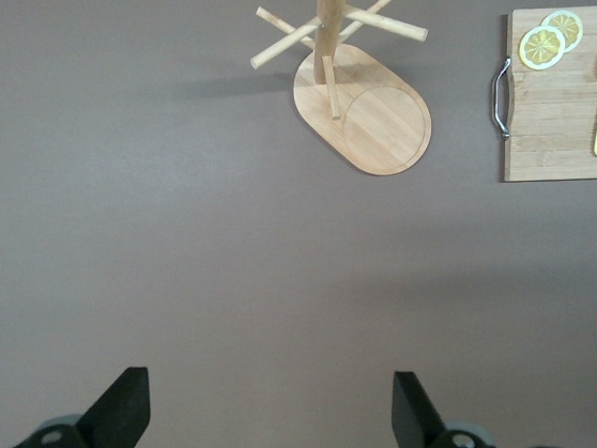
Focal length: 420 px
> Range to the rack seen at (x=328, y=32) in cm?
roughly 40.7cm
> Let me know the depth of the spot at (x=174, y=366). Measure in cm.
roughly 65.2cm
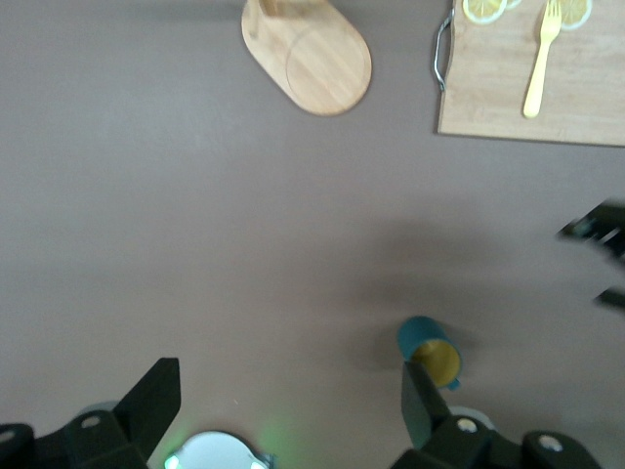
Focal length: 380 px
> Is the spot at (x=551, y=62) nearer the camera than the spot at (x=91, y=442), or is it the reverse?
the spot at (x=91, y=442)
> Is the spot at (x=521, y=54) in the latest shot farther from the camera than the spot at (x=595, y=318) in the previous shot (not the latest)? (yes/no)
no
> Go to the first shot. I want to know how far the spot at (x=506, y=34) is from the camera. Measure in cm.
roughly 60.2cm
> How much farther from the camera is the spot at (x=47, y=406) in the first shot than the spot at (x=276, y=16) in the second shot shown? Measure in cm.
10.6cm
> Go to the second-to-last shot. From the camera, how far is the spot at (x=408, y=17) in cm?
roughly 60.3cm
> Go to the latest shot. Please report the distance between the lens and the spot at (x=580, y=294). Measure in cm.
roughly 63.3cm
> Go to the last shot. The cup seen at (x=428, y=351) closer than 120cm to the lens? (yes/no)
yes
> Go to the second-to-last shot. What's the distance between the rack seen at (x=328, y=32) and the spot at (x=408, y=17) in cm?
roughly 25.9cm
